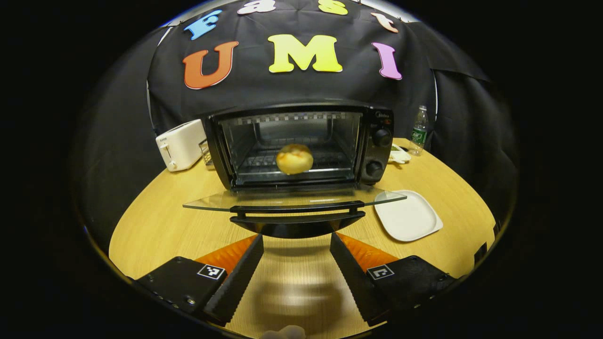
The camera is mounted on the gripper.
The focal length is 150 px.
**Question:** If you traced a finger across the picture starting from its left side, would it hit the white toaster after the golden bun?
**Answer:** no

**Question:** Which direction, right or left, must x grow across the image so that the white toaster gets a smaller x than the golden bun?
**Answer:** right

